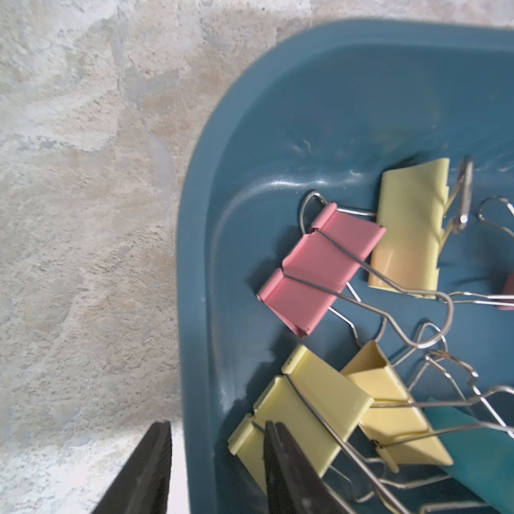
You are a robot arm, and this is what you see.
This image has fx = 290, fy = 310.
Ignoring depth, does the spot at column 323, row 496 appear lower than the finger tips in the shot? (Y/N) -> Y.
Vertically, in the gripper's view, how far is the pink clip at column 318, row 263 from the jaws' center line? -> Roughly 35mm up.
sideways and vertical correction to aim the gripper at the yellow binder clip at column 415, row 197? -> The move is 75mm right and 58mm up.
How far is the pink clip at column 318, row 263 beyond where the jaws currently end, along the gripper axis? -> Approximately 40mm.
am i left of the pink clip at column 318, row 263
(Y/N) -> Y.
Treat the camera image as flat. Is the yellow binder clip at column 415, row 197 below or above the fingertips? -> In the camera image, the yellow binder clip at column 415, row 197 is above the fingertips.
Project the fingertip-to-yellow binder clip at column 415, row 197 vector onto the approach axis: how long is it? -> 49mm or so.
